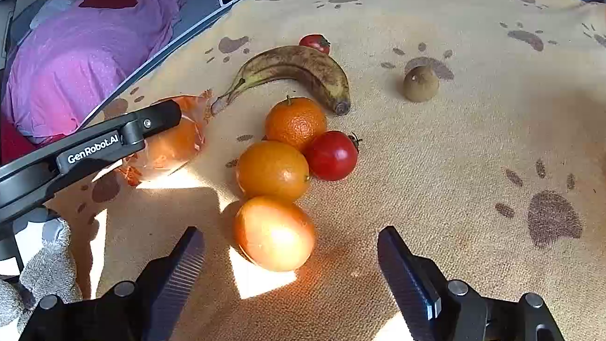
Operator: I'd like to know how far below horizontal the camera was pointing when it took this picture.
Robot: ~50°
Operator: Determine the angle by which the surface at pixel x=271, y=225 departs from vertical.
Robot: ~69°
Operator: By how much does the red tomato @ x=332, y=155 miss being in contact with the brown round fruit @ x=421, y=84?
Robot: ~64 mm
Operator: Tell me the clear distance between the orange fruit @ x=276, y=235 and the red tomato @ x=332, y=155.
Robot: ~34 mm
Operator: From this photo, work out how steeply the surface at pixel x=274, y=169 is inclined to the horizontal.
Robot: ~28°
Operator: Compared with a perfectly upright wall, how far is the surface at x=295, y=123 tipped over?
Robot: ~60°
